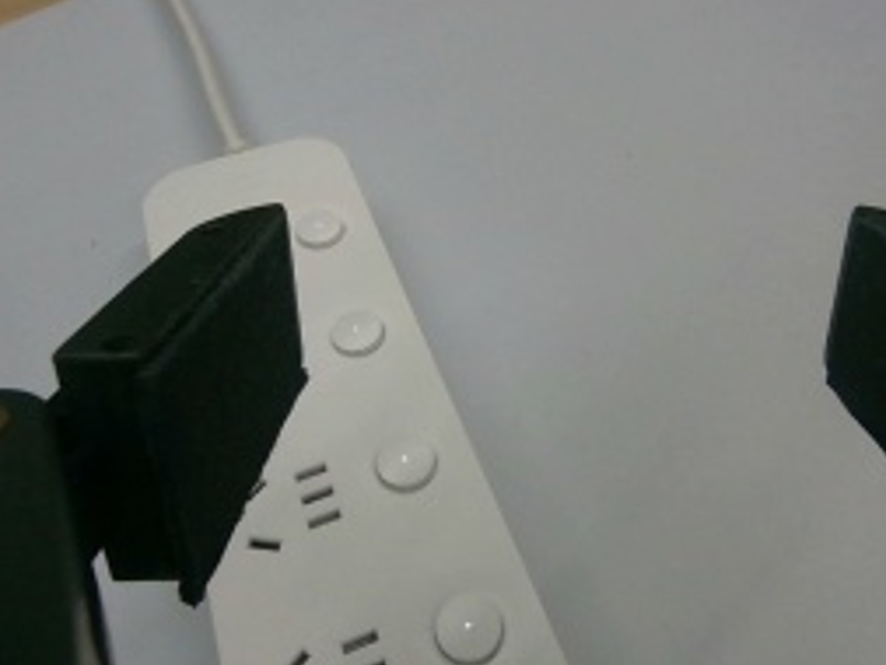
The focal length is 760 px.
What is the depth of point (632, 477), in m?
0.219
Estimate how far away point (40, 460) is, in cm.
6.4
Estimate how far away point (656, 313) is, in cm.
25.6
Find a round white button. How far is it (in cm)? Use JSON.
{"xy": [471, 621], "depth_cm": 16.1}
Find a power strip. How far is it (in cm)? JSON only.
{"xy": [379, 610], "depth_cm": 16.5}
